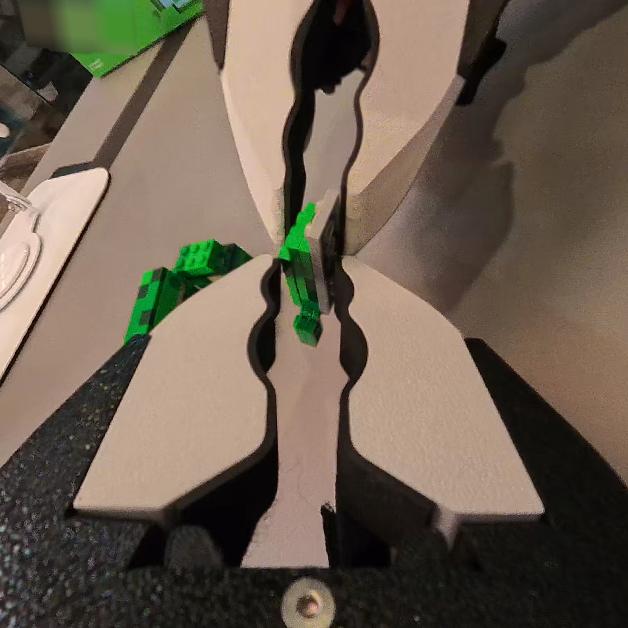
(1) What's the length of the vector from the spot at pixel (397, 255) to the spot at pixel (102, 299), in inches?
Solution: 8.5 in
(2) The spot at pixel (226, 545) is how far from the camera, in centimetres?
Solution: 17.9 cm
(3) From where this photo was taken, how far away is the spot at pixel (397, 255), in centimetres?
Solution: 19.6 cm
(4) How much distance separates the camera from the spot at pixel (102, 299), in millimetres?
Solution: 311 mm
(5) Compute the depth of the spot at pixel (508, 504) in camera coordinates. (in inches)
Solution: 2.6 in
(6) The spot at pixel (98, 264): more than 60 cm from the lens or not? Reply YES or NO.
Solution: NO
